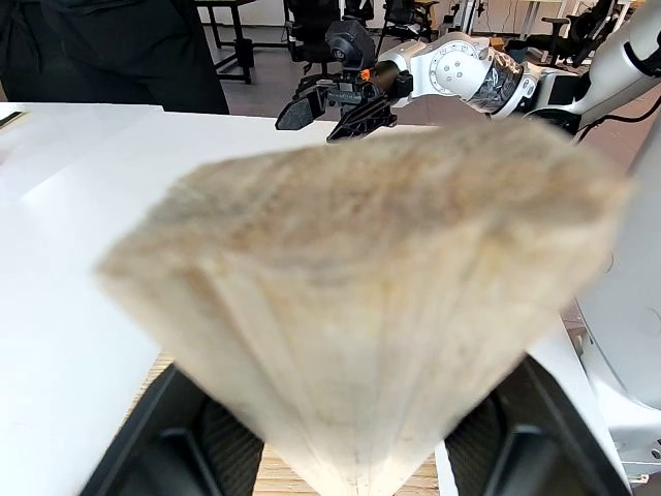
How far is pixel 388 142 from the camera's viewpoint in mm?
77

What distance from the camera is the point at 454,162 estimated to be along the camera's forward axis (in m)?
0.07

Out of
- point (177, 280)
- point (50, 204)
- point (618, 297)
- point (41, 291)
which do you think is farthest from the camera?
point (50, 204)

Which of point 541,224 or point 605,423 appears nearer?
point 541,224

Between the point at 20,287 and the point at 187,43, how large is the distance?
2.479 feet

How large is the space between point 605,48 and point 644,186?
0.724 feet

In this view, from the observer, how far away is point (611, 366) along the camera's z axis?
0.25 m

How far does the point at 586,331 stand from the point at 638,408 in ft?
0.25

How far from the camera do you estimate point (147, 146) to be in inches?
24.62

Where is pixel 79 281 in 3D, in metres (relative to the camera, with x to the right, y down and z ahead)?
(-0.309, 0.015, 0.369)

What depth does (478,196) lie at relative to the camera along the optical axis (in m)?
0.06

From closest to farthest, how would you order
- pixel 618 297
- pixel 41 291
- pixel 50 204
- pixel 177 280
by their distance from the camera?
pixel 177 280 → pixel 618 297 → pixel 41 291 → pixel 50 204

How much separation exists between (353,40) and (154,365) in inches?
14.04

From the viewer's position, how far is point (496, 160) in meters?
0.07

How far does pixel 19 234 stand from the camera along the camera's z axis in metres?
0.43

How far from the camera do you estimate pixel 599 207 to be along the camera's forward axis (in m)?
0.06

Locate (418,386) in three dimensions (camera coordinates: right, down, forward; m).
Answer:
(0.014, 0.021, 0.056)

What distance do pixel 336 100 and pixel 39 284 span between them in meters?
0.41

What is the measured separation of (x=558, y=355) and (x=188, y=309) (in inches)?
13.73

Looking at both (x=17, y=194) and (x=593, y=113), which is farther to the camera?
(x=17, y=194)

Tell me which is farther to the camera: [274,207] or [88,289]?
[88,289]

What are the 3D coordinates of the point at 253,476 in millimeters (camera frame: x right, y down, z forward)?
(-22, 53, 80)

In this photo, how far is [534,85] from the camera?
1.291 feet
